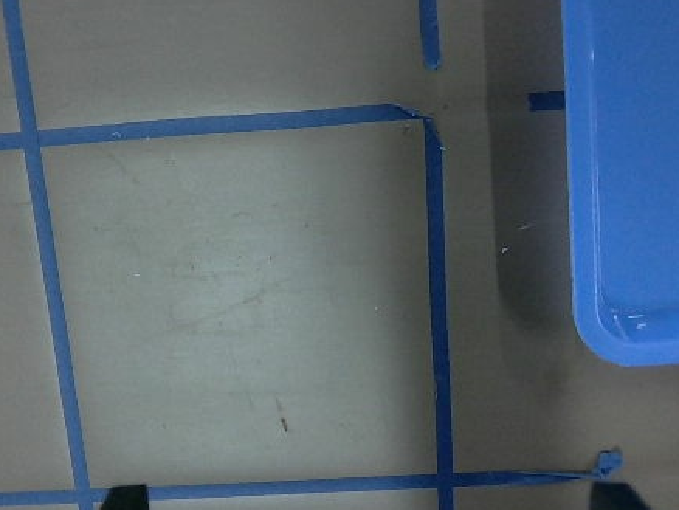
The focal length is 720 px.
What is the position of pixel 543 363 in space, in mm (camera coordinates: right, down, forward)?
(127, 68, 456)

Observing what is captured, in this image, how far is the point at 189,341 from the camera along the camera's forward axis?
17.89 inches

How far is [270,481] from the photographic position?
47.8 cm

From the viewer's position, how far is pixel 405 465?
47.4cm

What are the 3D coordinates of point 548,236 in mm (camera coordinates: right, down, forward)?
(125, -11, 436)

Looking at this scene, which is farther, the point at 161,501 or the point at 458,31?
the point at 161,501

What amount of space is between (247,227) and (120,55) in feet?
0.41

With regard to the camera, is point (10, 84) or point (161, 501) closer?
point (10, 84)

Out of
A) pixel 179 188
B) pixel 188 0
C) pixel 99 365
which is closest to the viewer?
pixel 188 0

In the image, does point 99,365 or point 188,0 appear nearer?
point 188,0

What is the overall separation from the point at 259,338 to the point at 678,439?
0.898ft

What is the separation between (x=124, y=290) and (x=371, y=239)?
15.7cm

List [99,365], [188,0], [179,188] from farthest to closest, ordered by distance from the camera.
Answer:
[99,365] > [179,188] > [188,0]

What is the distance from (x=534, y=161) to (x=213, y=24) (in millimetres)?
203

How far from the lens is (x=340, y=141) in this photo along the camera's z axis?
0.42m

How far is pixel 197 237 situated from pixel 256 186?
4.9 cm

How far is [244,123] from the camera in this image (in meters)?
0.42

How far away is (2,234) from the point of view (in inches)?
17.25

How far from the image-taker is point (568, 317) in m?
0.45

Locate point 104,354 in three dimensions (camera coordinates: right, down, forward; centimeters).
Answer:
(-15.0, 6.3, 45.7)

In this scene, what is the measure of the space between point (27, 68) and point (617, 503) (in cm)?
39.5

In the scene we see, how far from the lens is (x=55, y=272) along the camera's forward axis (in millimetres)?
444

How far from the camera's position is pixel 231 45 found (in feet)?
1.35
